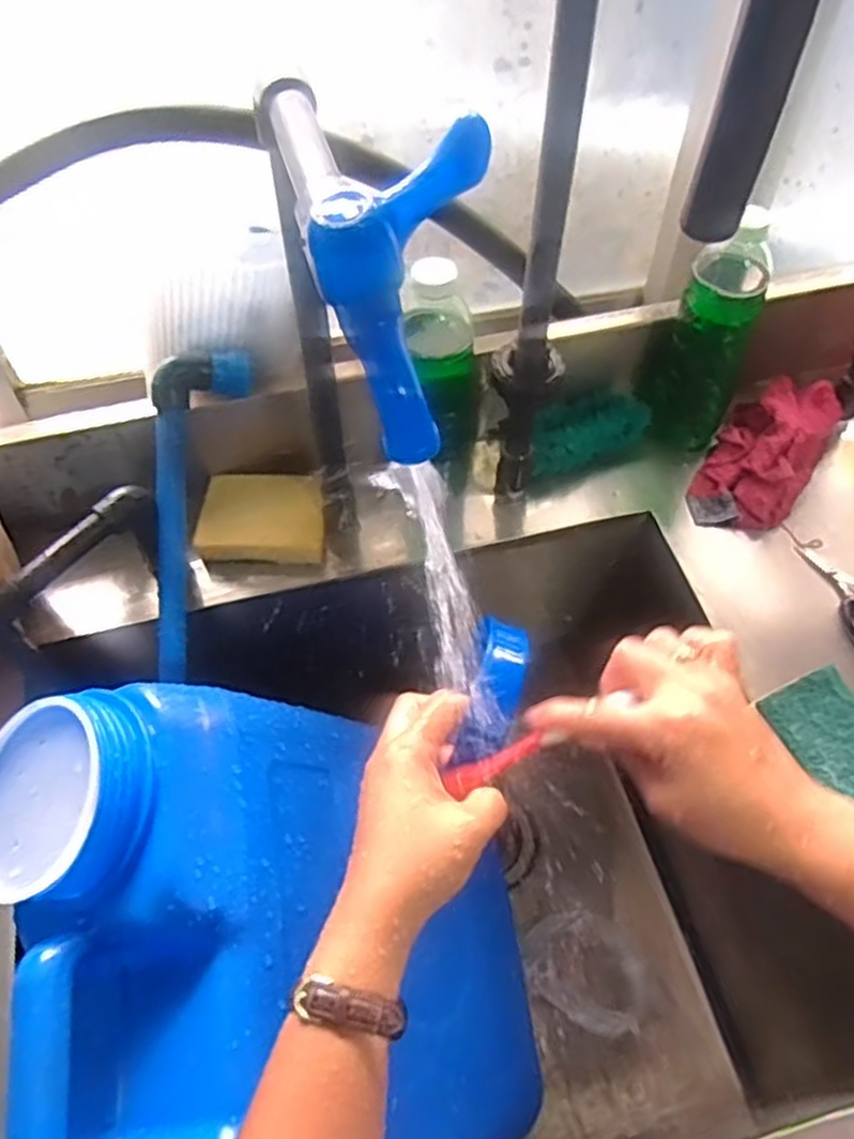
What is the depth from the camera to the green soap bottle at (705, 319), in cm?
64.6
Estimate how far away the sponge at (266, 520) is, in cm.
64.9
